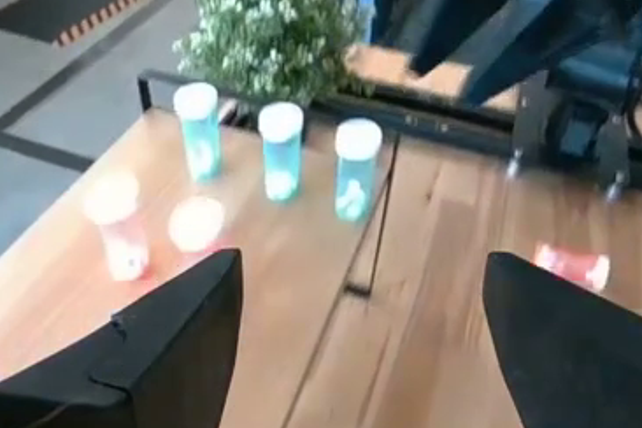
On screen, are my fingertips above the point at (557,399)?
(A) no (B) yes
B
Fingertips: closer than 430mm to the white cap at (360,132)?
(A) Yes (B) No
A
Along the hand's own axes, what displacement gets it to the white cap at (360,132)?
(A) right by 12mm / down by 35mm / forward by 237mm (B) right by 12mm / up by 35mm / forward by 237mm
A
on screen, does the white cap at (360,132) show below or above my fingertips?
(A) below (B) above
B
